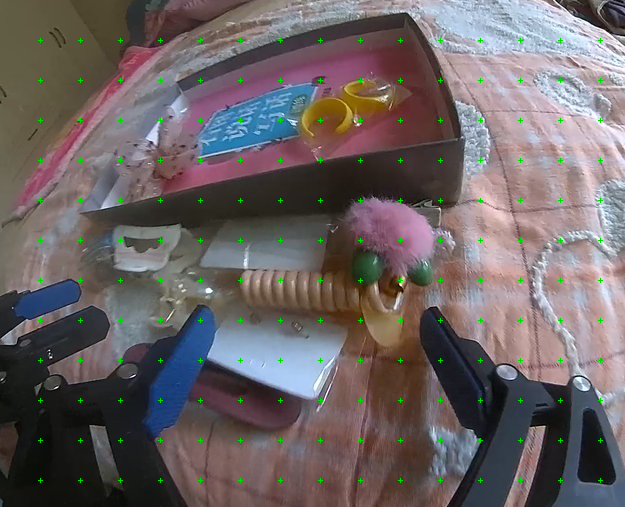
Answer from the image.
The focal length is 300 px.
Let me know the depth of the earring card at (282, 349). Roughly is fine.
5 inches
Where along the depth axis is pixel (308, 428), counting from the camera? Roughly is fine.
5 inches
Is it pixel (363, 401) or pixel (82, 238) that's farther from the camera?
pixel (82, 238)
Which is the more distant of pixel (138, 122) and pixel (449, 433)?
pixel (138, 122)
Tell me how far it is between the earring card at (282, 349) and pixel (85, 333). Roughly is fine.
4 inches
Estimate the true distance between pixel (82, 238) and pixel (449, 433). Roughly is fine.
14 inches
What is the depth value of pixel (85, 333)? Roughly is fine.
4 inches
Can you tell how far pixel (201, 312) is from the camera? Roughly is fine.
4 inches
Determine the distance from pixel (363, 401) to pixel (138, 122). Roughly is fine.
19 inches
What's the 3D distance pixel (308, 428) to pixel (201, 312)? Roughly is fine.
3 inches
